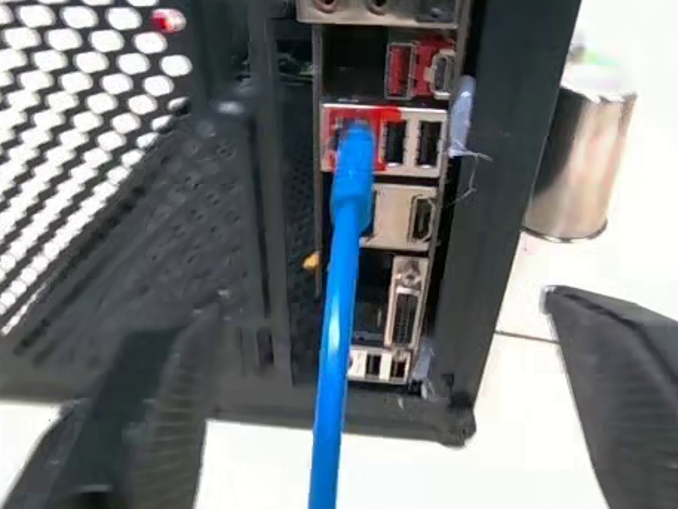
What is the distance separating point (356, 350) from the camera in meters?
0.209

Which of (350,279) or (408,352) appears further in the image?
(408,352)

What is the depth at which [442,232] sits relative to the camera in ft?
0.585

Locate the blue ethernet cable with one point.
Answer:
(339, 343)

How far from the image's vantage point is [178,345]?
0.270ft

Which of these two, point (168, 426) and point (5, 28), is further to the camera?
point (5, 28)

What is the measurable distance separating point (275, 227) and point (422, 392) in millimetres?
87

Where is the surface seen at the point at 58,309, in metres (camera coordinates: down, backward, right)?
(0.019, -0.203, -0.099)

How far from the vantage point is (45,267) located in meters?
0.193

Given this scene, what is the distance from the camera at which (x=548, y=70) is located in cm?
14.1

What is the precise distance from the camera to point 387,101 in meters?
0.150

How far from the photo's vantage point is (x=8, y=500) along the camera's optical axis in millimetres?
60

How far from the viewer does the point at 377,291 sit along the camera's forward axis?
191 mm

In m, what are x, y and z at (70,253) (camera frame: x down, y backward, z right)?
(0.000, -0.188, -0.088)

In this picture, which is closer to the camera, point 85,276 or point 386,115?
point 386,115

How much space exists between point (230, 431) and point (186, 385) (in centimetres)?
16.0

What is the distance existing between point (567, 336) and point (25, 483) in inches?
3.25

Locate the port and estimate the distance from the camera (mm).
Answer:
(337, 120), 153 mm

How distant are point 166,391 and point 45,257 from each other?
14.0 cm
